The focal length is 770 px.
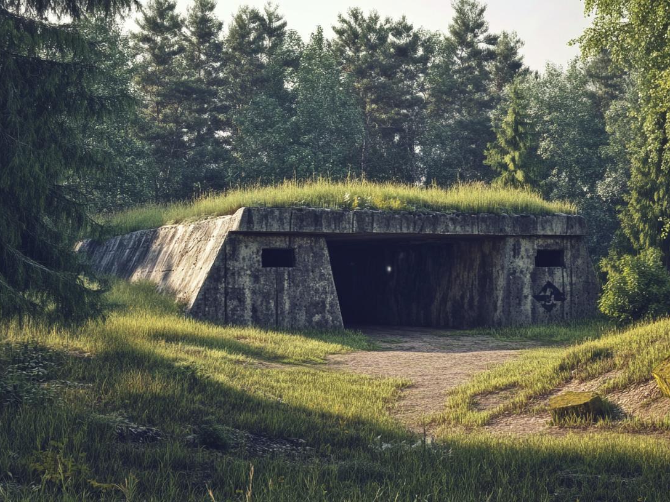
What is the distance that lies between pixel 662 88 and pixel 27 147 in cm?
1140

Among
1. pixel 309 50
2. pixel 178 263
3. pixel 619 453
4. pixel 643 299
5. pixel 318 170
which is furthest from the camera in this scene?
pixel 309 50

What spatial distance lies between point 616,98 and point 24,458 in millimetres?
47460

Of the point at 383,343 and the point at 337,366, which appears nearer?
the point at 337,366

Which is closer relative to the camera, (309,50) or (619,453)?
(619,453)

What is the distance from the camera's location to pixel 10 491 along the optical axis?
5.22 metres

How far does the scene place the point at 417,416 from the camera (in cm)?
873

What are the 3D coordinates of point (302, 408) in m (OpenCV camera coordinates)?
(-0.36, 1.70, 8.35)

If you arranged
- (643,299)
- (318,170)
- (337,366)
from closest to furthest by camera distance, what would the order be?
1. (337,366)
2. (643,299)
3. (318,170)

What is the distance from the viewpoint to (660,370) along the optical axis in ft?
28.1

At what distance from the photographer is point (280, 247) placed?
16579 millimetres

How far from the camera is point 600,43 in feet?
52.1

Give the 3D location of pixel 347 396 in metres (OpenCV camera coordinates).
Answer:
(0.15, 1.77, 9.35)

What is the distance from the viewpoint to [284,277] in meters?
16.4

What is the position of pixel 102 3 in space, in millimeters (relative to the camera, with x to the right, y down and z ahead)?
(-2880, -3068, 9668)

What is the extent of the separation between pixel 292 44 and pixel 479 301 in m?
32.4

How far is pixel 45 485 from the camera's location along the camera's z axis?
5353 millimetres

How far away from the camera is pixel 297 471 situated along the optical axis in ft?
19.1

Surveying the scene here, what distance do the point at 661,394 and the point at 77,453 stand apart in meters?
6.14

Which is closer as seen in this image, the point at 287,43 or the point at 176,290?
the point at 176,290

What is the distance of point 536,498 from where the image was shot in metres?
5.32

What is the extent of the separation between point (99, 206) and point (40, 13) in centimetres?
2290

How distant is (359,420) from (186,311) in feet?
27.2
